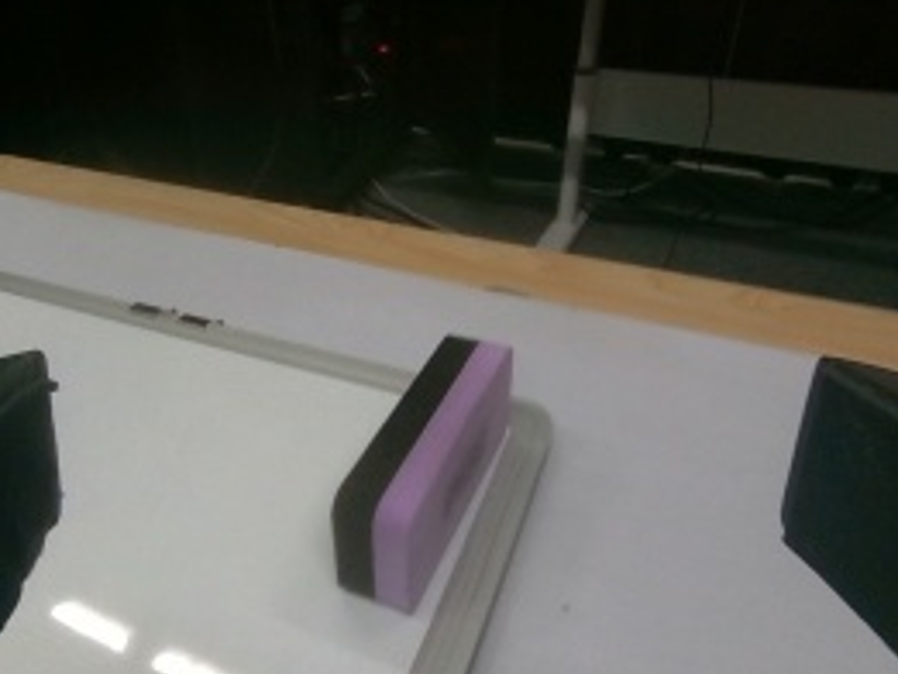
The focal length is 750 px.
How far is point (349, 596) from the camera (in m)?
0.271
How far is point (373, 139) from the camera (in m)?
2.069
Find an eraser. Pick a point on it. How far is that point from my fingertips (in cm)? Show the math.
Where the fingertips would meet: pixel (401, 383), depth ≈ 11.2 cm
Eraser: pixel (424, 465), depth ≈ 25.0 cm
Forward = object depth - fingertip depth = 25.0 - 11.2 = 13.8 cm
Right of the fingertips ≈ 1.9 cm
Down from the fingertips ≈ 3.6 cm
Total distance = sqrt(forward^2 + right^2 + down^2) = sqrt(13.8^2 + 1.9^2 + 3.6^2) = 14.4 cm
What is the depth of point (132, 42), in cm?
156.9
